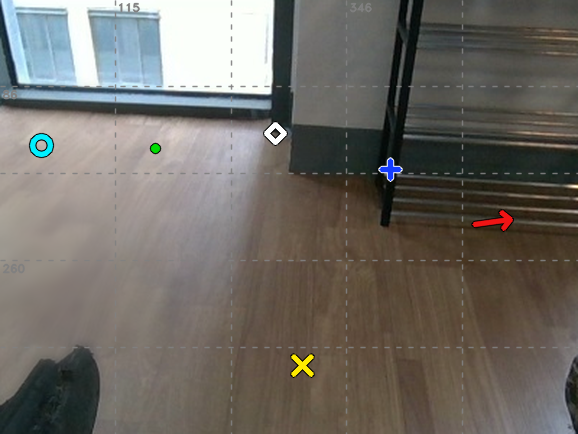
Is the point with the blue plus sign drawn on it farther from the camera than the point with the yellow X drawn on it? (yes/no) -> Yes
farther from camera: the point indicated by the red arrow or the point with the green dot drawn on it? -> The point with the green dot drawn on it
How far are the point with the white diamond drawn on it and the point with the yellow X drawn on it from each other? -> 851 millimetres
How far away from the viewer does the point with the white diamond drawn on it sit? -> 1533 millimetres
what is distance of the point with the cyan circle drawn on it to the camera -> 1437 millimetres
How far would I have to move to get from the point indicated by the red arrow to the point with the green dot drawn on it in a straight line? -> 841 millimetres
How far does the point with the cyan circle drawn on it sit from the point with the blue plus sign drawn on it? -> 878 millimetres
